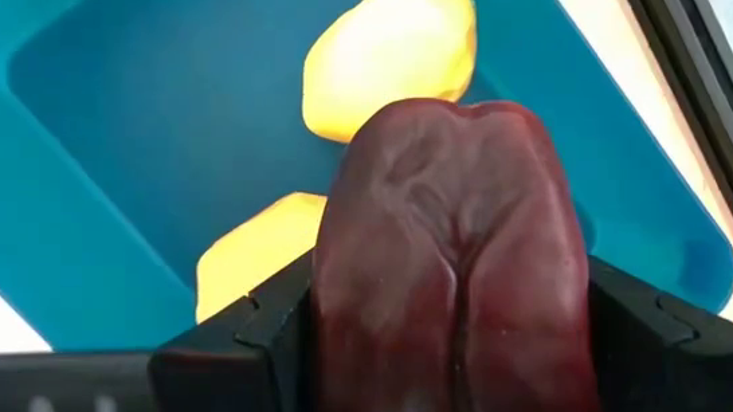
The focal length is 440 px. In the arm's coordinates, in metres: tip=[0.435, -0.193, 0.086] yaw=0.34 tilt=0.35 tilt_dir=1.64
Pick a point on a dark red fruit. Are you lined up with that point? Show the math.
Dark red fruit: pixel (447, 239)
Spot straight below the gripper: (443, 255)
Gap right in the image ≈ -0.006 m
Gap up in the image ≈ 0.010 m
Image right, in the arm's axes = (cos(yaw), sin(yaw)) = (cos(0.34), sin(0.34)) = (0.943, 0.333)
Image up, in the arm's axes = (-sin(yaw), cos(yaw)) = (-0.333, 0.943)
Move = gap right × image right + gap up × image up = -0.006 × (0.943, 0.333) + 0.010 × (-0.333, 0.943) = (-0.009, 0.007) m
New position = tip + move = (0.435, -0.193) + (-0.009, 0.007) = (0.426, -0.186) m
Length of the move = √((-0.009)² + 0.007²) = 0.011 m
Lined up (within 0.02 m)? 0.011 < 0.02, so yes
